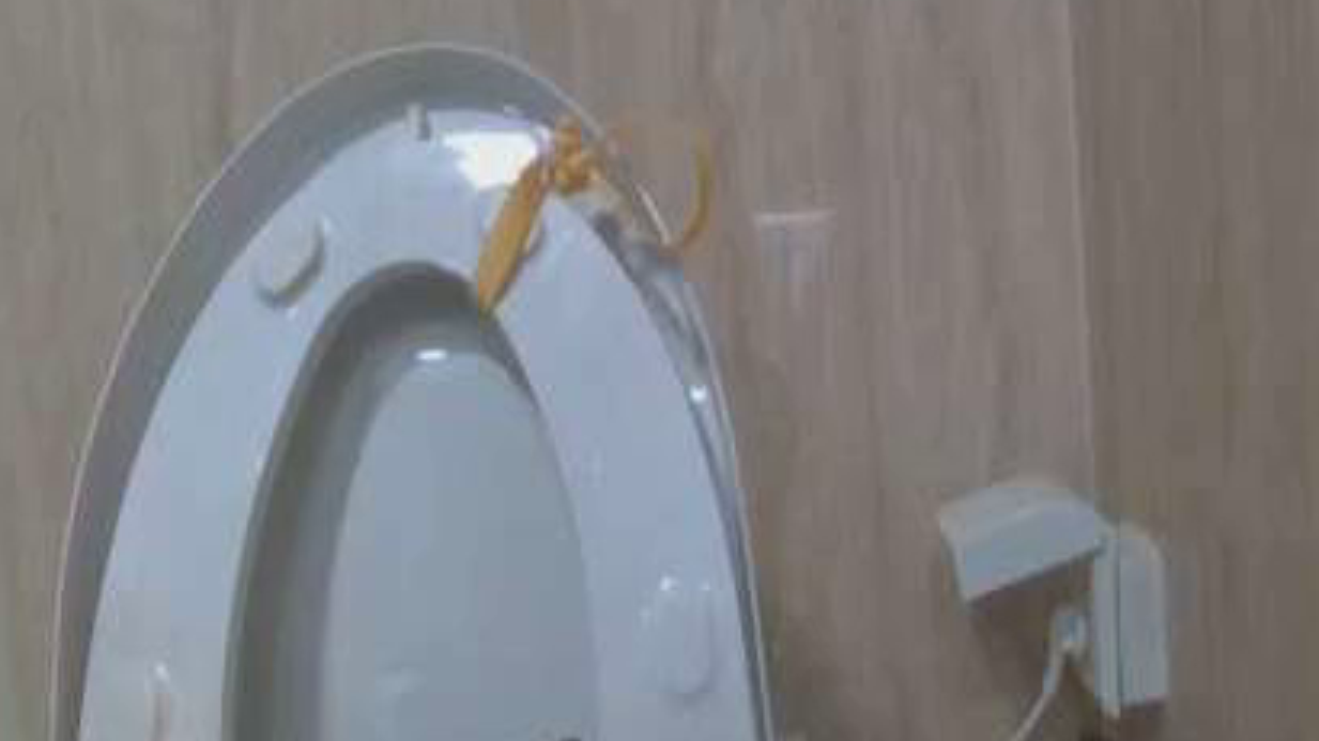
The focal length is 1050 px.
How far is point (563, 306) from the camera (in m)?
0.57
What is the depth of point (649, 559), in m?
0.54
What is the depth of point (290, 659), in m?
0.58
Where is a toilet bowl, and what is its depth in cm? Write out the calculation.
Position in the image: (396, 540)
Opposite edges: (60, 652), (751, 592)
Apparent size = √((751 − 60)² + (652 − 592)²) = 694 px
Real size ≈ 36.4 cm
Distance = focal length × real size ÷ apparent size = 1050 × 36.4 ÷ 694 = 55.1 cm
